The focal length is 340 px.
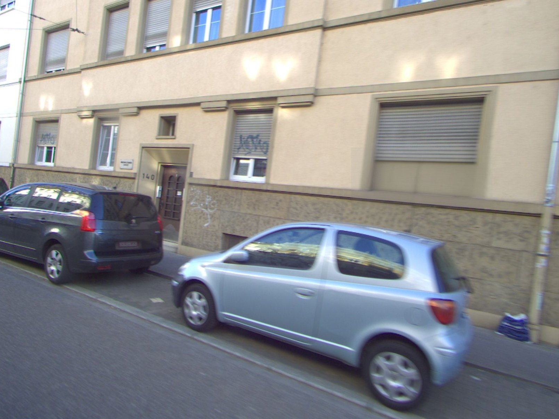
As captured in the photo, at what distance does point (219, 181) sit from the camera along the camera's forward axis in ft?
28.2

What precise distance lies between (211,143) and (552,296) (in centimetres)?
755

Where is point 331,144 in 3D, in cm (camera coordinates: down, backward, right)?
(-132, -737, 108)

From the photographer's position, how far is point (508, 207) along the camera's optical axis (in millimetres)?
5691

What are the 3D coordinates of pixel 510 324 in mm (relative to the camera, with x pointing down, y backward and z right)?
(1700, -5379, 3539)

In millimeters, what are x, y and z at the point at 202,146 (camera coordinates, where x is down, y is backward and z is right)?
(-1612, -9132, -2051)

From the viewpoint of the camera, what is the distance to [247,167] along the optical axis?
9.02m

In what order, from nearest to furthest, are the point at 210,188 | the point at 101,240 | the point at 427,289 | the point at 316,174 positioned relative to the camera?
the point at 427,289 < the point at 101,240 < the point at 316,174 < the point at 210,188

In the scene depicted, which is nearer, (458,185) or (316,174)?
(458,185)

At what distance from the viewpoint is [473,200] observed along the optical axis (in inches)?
237

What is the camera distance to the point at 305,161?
7.62 meters

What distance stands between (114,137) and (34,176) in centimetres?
466

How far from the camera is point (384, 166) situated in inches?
286

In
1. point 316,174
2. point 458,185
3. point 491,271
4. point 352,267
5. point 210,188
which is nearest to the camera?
point 352,267

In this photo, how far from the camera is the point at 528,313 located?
5.49m

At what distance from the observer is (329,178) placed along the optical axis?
7.33 metres

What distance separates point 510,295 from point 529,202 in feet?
4.78

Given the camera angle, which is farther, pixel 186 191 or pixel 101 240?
pixel 186 191

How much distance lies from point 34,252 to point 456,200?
7.33 metres

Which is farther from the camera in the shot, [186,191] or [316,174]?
[186,191]

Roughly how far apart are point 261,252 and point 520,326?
4248 mm

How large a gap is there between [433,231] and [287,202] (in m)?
3.02

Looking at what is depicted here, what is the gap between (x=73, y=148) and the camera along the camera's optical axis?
1210 cm
